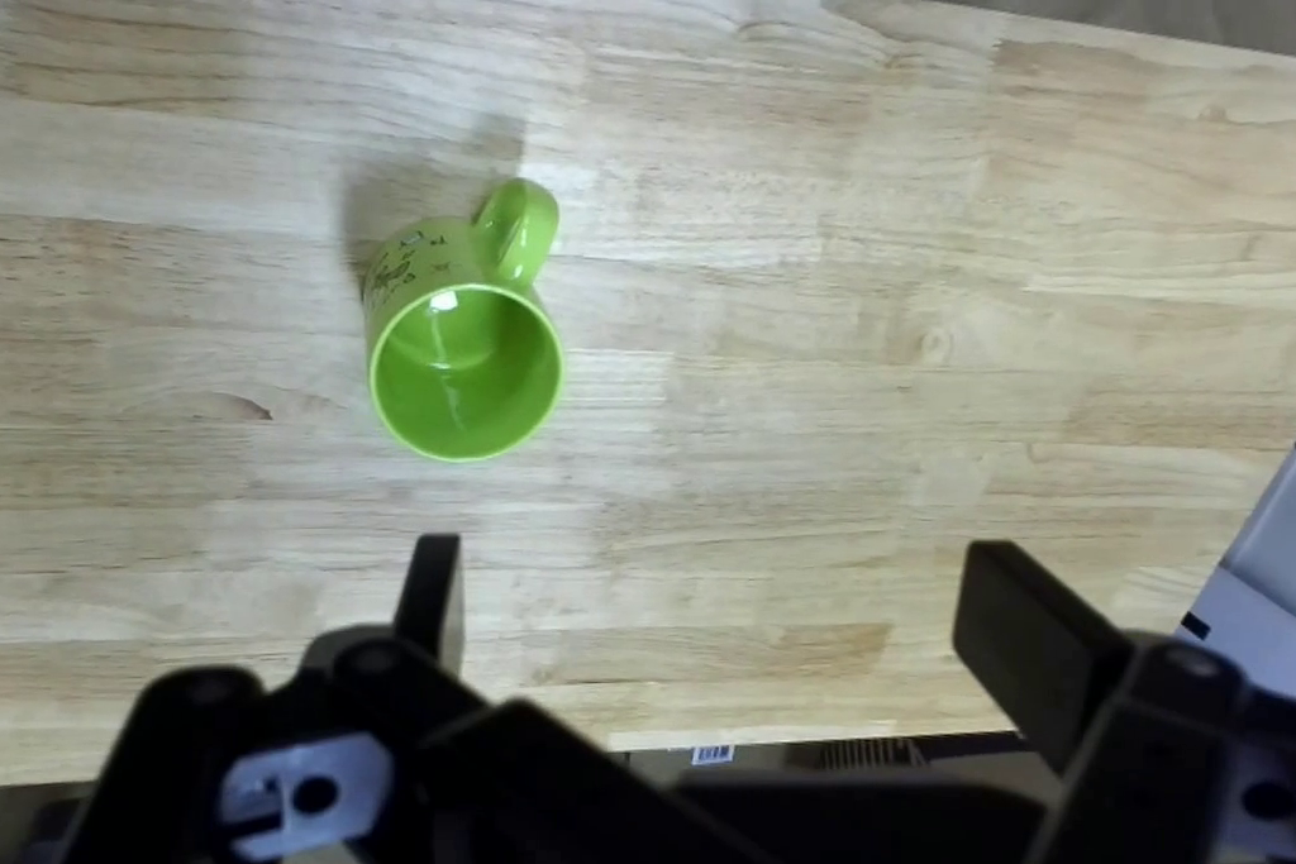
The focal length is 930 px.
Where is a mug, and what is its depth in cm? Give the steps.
Position in the image: (462, 340)
Edges: (459, 218), (465, 461)
Span in the image = √((465 - 459)² + (461 - 218)²) = 243 px
Actual span ≈ 11.6 cm
Distance = focal length × actual span / span in the image = 930 × 11.6 / 243 = 44.4 cm
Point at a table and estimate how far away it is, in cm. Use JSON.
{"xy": [801, 318], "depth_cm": 52.6}
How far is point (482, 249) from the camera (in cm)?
41.7
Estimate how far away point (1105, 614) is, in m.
0.717
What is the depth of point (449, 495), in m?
0.546
